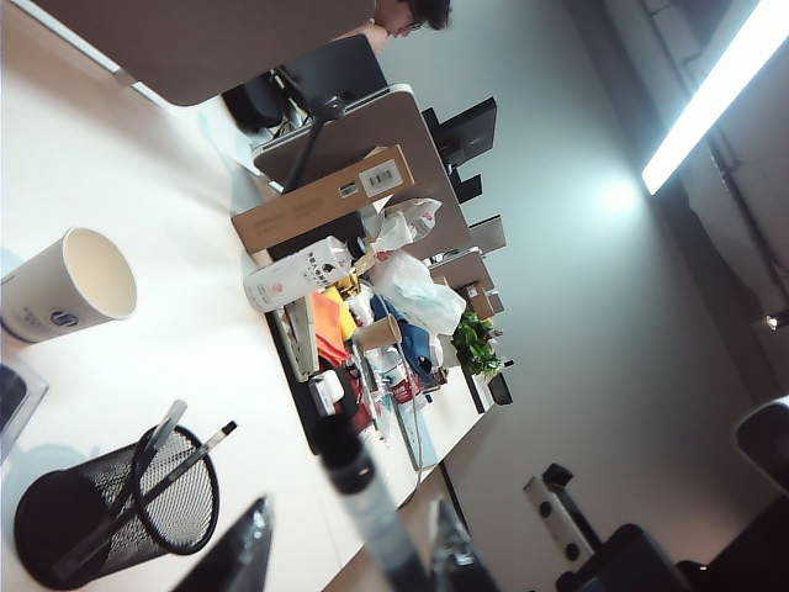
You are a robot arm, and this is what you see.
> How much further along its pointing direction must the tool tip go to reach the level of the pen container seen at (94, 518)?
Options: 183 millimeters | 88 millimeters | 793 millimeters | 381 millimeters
183 millimeters
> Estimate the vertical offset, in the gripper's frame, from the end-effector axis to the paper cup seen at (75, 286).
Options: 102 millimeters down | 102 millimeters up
102 millimeters down
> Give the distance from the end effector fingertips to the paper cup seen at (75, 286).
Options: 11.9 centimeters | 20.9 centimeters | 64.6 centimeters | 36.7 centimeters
36.7 centimeters
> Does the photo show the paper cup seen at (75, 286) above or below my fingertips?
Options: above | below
above
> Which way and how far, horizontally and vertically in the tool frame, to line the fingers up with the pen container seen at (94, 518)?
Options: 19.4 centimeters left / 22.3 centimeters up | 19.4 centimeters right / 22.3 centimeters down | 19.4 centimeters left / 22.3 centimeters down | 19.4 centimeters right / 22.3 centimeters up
19.4 centimeters left / 22.3 centimeters down
